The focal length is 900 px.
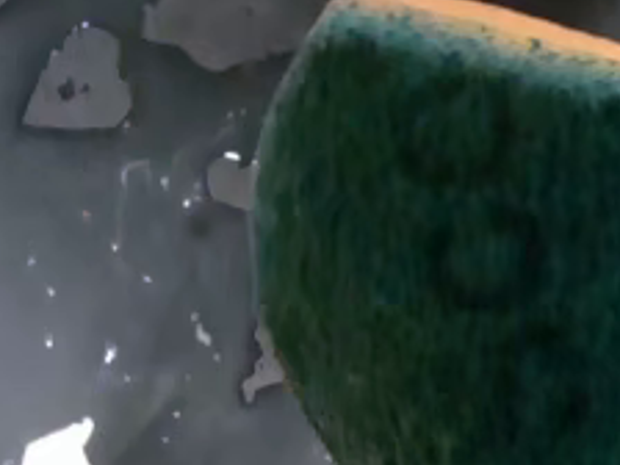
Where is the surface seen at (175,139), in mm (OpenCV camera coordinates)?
(-32, -23, 246)

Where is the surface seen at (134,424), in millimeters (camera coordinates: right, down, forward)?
(-44, 51, 253)

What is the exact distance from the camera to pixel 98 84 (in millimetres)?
245

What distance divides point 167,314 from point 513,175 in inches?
7.57

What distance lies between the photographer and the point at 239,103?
0.246m

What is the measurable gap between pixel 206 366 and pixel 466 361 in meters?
0.189

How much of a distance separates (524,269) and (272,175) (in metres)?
0.023

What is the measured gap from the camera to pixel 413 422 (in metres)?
0.071

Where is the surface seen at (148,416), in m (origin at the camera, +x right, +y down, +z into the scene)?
(-0.041, 0.049, 0.253)

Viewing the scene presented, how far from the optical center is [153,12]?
0.800 feet

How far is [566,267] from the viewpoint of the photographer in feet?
0.215

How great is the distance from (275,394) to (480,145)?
0.633 feet

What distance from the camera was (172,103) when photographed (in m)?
0.245

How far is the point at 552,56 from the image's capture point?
0.068 metres

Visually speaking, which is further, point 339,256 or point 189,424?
point 189,424

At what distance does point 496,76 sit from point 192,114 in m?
0.184

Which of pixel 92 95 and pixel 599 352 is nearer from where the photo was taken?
pixel 599 352

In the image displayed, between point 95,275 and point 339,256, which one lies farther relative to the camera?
point 95,275

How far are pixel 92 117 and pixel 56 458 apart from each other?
0.088 meters

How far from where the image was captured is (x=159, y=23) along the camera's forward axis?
24.4 centimetres

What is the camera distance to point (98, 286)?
0.818ft
